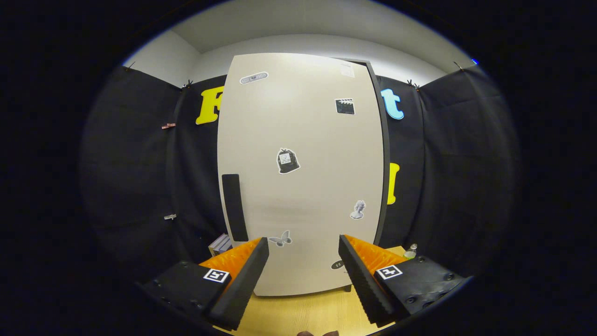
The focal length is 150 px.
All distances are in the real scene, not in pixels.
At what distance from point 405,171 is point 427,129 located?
421 millimetres

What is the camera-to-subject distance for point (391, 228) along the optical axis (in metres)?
0.906

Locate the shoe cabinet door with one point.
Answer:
(298, 172)

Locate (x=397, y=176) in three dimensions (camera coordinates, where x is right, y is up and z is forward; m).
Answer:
(0.625, -0.019, 0.869)

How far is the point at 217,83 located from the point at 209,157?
1.822ft

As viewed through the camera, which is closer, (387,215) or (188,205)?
(188,205)

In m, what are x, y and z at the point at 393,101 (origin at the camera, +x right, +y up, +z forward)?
(0.644, 0.580, 0.817)

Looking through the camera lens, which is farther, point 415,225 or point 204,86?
point 415,225

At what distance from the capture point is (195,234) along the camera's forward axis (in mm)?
693

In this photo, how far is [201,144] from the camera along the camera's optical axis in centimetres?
69.4

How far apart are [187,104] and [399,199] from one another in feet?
5.181

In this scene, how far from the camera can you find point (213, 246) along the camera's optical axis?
0.444 m

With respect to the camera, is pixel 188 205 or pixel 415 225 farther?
pixel 415 225

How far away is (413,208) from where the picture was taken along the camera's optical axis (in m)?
0.882

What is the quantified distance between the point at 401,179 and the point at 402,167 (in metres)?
0.093

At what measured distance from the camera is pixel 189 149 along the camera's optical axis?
2.220 ft

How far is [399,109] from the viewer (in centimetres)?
82.1

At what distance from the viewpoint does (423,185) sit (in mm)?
844
